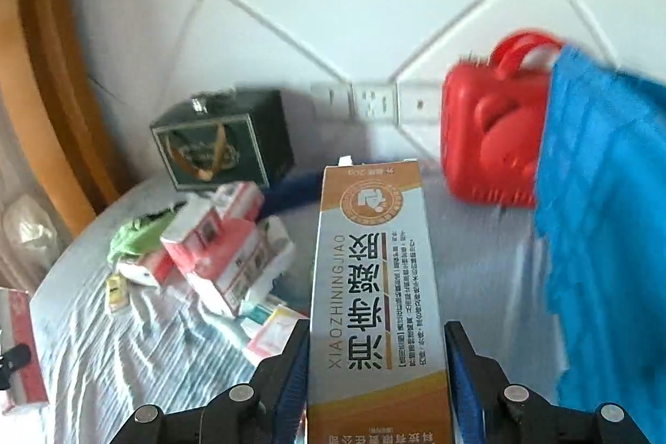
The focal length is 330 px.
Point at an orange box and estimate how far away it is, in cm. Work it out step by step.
Pixel: (378, 338)
Opposite edges: (311, 343), (440, 334)
Span in the image = sqrt((440 - 311)^2 + (343 - 334)^2) = 129 px
Physical span ≈ 4.4 cm
Depth = focal length * physical span / span in the image = 330 * 4.4 / 129 = 11.3 cm
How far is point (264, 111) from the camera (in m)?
0.554
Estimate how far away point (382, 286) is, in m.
0.121
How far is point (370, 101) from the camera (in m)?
0.572
